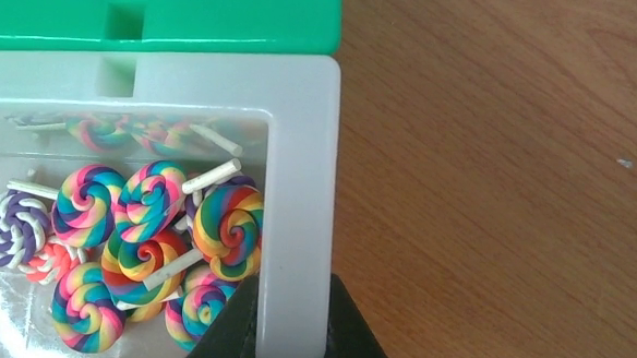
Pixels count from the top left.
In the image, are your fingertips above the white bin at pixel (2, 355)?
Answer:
yes
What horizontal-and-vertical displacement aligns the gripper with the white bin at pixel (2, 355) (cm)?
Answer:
left 9.7 cm, down 5.2 cm
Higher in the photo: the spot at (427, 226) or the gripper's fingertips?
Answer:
the spot at (427, 226)
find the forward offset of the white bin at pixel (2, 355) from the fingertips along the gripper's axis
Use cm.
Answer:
2.4 cm
